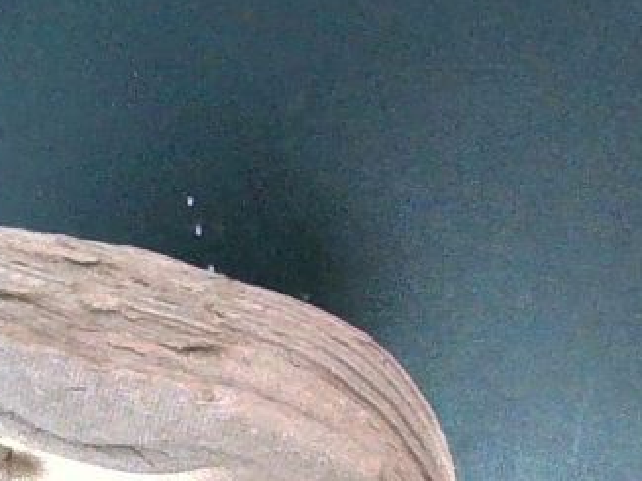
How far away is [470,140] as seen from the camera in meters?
0.148

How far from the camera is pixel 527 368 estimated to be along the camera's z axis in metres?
0.155

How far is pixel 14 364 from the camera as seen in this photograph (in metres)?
0.083

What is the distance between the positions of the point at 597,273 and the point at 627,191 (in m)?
0.017

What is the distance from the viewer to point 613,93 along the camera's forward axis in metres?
0.143

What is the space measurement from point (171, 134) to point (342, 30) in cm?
3.8

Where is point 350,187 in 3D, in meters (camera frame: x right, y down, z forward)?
(0.006, -0.010, 0.153)

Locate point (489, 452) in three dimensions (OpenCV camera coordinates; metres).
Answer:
(0.036, 0.046, 0.159)

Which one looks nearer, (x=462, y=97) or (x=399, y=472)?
(x=399, y=472)

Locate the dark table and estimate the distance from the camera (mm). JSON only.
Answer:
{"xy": [607, 150], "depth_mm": 145}

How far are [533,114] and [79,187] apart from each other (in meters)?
0.089

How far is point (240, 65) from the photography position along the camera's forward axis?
0.151 metres

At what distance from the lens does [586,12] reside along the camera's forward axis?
5.55 inches

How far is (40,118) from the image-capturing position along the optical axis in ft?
0.518

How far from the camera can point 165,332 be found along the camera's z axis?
0.091 meters

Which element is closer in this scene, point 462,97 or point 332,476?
point 332,476

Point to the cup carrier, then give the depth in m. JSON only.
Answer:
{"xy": [136, 346], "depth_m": 0.087}
